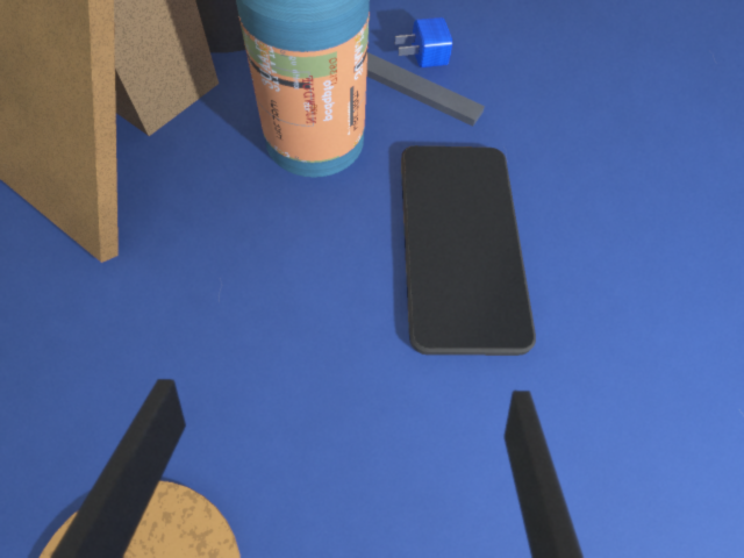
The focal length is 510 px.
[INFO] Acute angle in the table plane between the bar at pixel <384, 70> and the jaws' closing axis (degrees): 29
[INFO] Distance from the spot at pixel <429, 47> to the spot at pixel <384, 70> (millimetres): 37
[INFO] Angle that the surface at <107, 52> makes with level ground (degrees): 90
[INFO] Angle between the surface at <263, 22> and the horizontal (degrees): 90
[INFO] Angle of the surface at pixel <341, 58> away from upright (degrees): 0
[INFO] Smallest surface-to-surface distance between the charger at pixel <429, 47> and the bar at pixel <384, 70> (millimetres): 8
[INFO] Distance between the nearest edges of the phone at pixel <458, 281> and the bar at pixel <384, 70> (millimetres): 25
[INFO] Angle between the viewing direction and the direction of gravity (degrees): 27
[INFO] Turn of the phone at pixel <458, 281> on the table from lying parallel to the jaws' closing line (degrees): 87
